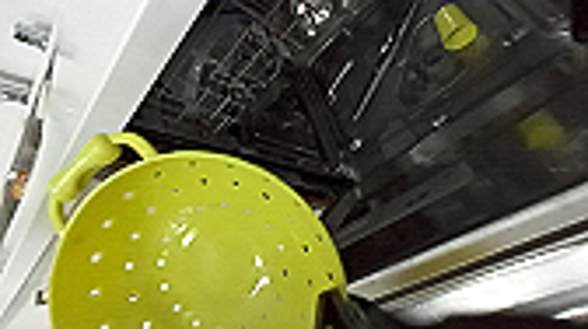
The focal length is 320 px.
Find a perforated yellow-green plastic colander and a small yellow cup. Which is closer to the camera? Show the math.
Perforated yellow-green plastic colander: pixel (197, 246), depth: about 17.3 cm
Small yellow cup: pixel (456, 26), depth: about 67.2 cm
Compare the depths: 17.3 < 67.2
Answer: perforated yellow-green plastic colander
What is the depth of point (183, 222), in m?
0.17
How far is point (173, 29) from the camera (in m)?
0.24
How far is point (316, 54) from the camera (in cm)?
89.7
